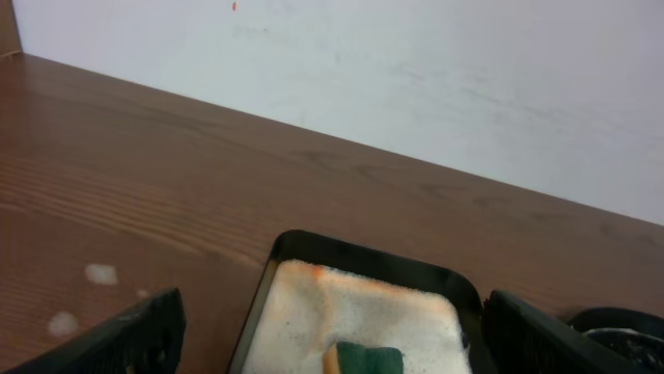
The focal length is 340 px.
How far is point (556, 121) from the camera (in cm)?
56.6
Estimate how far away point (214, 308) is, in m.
0.27
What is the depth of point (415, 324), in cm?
29.6
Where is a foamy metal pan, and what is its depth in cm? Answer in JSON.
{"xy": [303, 245], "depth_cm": 31.4}
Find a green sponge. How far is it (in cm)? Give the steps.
Pixel: (349, 358)
Edges: (324, 357), (402, 357)
Size in the image = 402 − 324 = 78 px
True size ≈ 5.5 cm
Depth = focal length × true size ÷ size in the image = 340 × 5.5 ÷ 78 = 24.0 cm
